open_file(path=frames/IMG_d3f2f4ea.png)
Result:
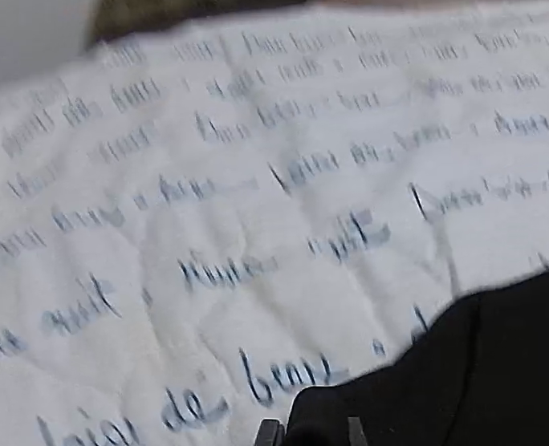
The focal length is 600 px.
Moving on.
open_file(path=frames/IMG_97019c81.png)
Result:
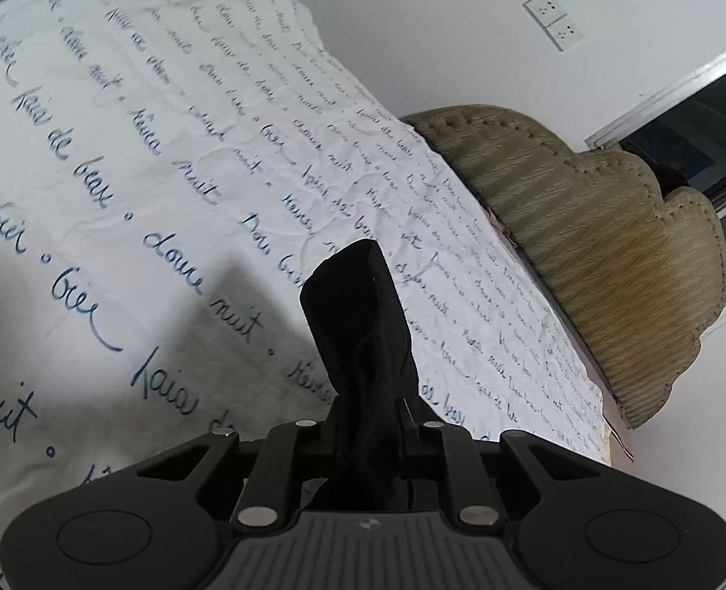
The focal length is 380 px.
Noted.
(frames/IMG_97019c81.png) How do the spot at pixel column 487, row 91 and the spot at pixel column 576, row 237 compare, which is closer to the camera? the spot at pixel column 487, row 91
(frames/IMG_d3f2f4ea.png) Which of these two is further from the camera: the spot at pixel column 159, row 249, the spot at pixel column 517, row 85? the spot at pixel column 517, row 85
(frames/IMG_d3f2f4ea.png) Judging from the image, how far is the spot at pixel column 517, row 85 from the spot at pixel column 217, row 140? 9.2 in
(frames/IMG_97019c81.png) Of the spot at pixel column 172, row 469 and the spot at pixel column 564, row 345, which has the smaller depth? the spot at pixel column 172, row 469
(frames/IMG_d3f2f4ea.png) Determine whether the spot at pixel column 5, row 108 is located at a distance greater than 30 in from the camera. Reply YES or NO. NO
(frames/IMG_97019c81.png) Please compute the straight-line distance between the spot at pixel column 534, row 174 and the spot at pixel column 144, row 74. 41.4 in
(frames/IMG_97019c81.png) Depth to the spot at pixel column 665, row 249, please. 41.4 in
